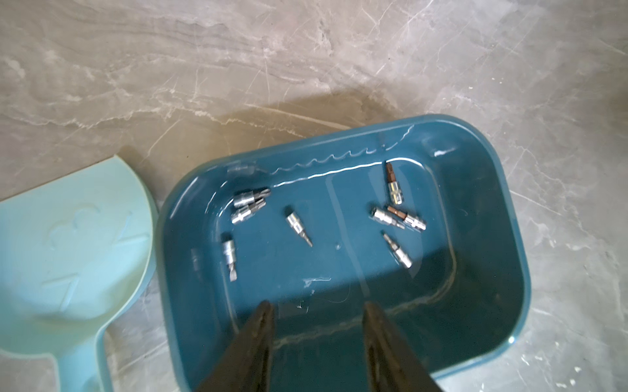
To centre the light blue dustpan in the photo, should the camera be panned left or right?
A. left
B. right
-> A. left
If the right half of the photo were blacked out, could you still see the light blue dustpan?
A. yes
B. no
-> A. yes
